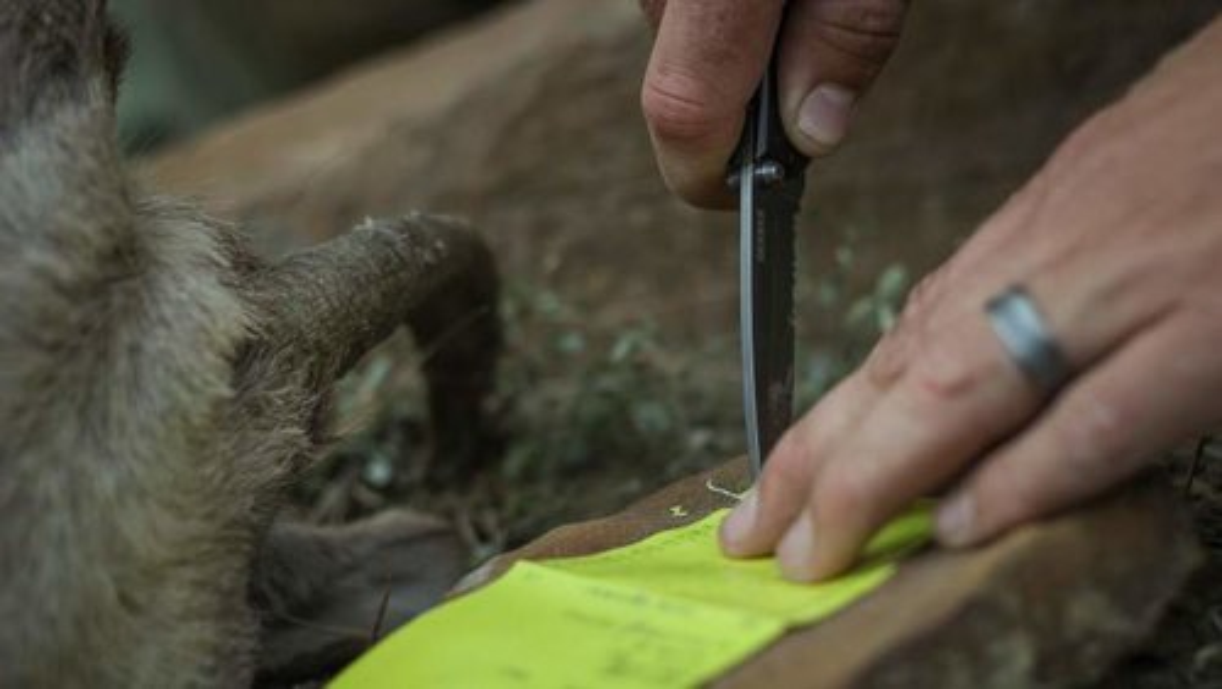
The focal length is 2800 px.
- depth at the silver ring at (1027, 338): 56 centimeters.
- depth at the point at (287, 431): 65 centimeters.
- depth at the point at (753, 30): 68 centimeters.
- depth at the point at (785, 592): 60 centimeters.
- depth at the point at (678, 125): 69 centimeters.
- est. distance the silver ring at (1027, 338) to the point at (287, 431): 18 centimeters.
